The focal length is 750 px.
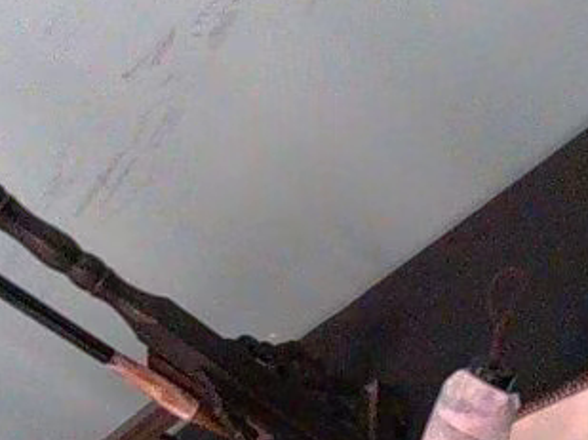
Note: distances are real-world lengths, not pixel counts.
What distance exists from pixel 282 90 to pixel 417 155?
3.14 inches

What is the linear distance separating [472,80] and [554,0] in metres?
0.05

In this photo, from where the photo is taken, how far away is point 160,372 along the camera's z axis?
27.9 centimetres

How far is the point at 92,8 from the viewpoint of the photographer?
384 mm

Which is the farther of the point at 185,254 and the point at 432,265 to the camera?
the point at 185,254

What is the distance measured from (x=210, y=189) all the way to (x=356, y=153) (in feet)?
0.29

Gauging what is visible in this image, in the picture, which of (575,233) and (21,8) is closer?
(575,233)

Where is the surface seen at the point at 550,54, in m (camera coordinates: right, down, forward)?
(0.124, -0.079, 0.369)

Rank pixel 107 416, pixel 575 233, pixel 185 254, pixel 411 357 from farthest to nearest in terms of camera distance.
pixel 107 416, pixel 185 254, pixel 411 357, pixel 575 233

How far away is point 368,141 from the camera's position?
40.8 centimetres

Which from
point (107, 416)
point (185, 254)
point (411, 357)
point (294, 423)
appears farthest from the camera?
point (107, 416)

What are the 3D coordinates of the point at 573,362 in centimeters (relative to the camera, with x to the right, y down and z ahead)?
(11.0, 5.6, 28.6)

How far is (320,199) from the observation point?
0.43 metres

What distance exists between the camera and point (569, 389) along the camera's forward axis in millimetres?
275

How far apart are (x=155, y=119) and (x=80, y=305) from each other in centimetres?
15.7

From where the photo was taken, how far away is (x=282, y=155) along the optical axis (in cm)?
41.8

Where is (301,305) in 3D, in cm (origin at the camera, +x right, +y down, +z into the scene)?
(0.5, 5.5, 47.9)

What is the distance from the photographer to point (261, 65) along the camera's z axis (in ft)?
1.28

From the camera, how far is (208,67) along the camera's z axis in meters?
0.39

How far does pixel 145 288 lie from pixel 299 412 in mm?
218

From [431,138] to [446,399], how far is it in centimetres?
27.6

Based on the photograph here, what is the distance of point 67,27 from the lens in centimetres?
39.0
